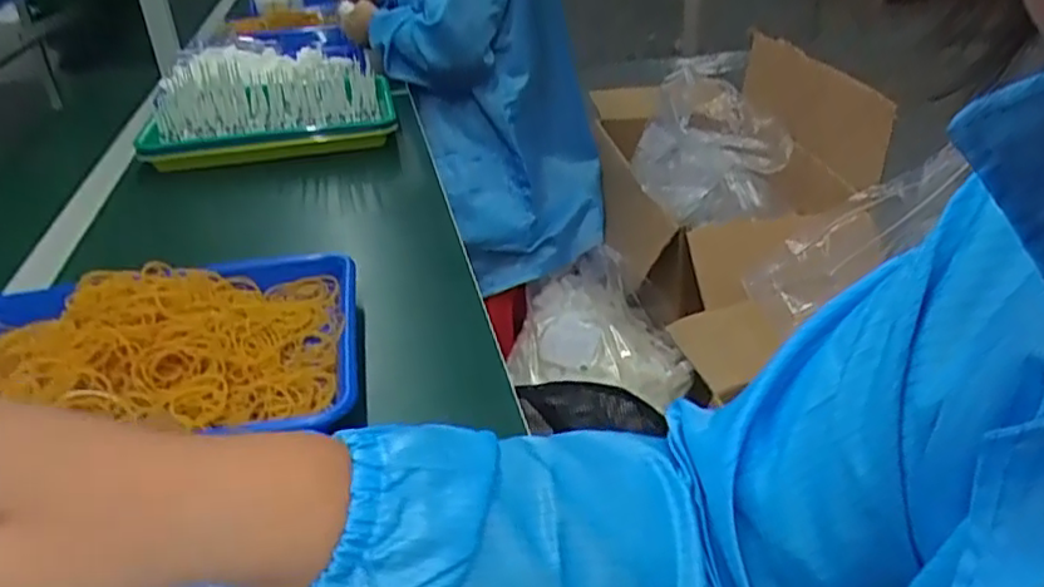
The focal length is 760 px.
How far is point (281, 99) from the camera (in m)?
1.028
